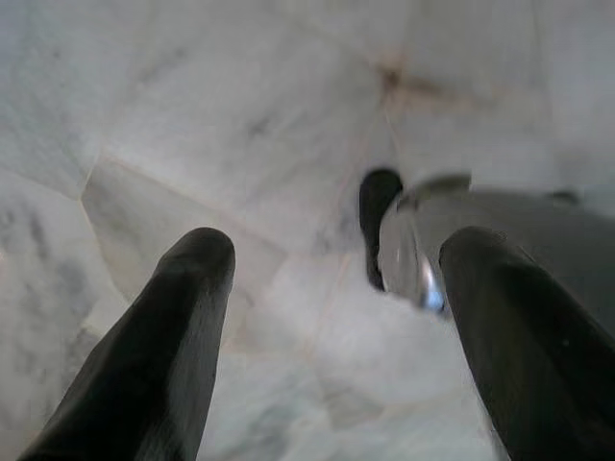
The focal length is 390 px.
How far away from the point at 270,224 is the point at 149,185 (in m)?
0.195

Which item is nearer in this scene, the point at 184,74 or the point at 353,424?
the point at 184,74

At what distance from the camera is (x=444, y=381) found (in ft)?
2.131

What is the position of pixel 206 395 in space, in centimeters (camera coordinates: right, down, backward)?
(-2.0, 3.3, -7.7)

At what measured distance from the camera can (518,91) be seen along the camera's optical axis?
55.8cm

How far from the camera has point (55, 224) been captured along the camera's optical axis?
0.605 metres

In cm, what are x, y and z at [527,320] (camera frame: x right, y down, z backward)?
(3.8, 1.5, -6.6)

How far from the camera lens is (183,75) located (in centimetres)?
55.7

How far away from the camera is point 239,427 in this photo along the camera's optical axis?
0.650 m

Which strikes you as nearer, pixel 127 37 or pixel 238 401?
pixel 127 37

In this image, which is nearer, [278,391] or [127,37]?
[127,37]

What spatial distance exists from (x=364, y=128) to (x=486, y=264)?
51.3cm

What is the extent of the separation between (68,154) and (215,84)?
256 mm

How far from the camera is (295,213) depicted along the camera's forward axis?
1.943 feet

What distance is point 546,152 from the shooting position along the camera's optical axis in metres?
0.575

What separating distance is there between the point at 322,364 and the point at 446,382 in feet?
0.703

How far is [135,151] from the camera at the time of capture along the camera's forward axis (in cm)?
58.3

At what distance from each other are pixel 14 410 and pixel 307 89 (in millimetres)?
724

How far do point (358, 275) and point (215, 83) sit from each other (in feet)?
1.184

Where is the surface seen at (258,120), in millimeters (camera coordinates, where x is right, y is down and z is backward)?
(-71, -165, -566)

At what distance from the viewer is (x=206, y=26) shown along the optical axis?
1.757ft
